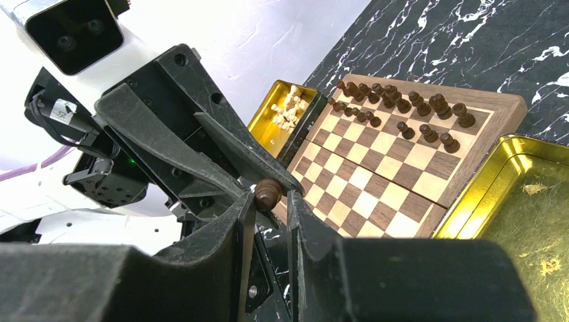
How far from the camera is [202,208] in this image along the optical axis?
20.2 centimetres

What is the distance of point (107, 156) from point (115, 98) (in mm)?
135

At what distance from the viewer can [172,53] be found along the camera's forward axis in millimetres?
176

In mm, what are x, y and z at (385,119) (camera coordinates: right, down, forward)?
(147, -65, 426)

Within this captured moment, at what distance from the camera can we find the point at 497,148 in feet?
0.92

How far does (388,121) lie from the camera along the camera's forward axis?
0.42 m

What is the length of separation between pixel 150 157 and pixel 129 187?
13.5 cm

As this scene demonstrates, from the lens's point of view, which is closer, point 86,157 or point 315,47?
point 86,157

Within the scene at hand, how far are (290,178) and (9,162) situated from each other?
0.71 metres

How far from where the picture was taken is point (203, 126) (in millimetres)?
186

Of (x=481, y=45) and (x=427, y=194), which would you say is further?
(x=481, y=45)

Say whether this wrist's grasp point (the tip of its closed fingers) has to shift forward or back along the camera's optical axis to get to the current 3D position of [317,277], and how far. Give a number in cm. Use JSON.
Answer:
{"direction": "back", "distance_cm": 10.2}

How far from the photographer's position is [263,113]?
2.201 ft

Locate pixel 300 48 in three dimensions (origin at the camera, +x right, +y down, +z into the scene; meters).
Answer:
(0.036, -0.270, 0.680)

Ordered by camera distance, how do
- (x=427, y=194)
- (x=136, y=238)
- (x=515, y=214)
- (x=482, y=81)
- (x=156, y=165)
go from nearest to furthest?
(x=156, y=165)
(x=515, y=214)
(x=427, y=194)
(x=482, y=81)
(x=136, y=238)

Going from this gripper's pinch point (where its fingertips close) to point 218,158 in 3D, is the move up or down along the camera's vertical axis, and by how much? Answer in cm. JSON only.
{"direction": "up", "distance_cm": 2.1}

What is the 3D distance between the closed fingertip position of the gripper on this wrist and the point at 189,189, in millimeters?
69

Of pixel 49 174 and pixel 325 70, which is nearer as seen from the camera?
pixel 49 174

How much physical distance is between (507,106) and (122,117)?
1.204ft

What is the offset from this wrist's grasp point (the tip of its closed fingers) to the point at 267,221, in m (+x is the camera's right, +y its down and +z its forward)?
(-0.002, 0.015, 0.016)

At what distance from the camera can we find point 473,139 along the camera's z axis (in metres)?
0.32

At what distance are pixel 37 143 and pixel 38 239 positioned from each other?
0.30 meters

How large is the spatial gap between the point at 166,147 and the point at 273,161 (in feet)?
0.20

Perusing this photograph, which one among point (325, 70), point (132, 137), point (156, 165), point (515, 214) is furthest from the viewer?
point (325, 70)

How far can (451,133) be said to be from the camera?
1.131 ft

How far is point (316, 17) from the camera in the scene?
65.1 cm

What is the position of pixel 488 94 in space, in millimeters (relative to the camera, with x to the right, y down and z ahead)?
(235, -81, 332)
